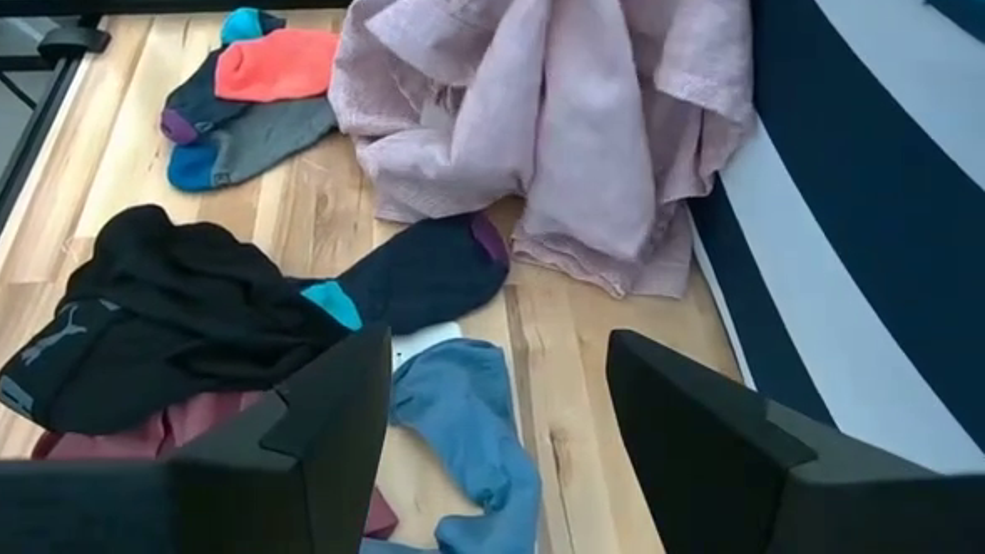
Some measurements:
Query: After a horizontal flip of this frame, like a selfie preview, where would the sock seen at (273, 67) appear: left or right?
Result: Right.
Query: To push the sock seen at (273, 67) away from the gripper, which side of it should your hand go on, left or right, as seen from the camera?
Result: Right.
